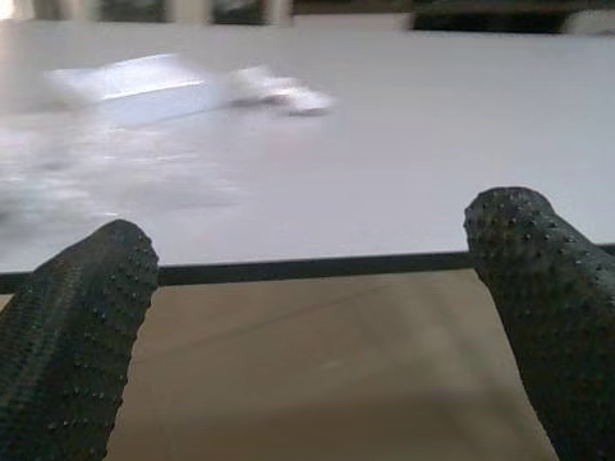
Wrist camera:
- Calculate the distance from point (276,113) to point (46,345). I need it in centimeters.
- Approx. 50.0 cm
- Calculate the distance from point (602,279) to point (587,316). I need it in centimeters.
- Approx. 0.6 cm
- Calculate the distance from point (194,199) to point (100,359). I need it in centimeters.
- Approx. 30.8 cm
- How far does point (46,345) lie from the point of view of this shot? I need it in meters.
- Approx. 0.062 m
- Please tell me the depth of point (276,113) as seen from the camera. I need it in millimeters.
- Approx. 543 mm
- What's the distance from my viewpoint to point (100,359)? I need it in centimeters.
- Approx. 7.3 cm
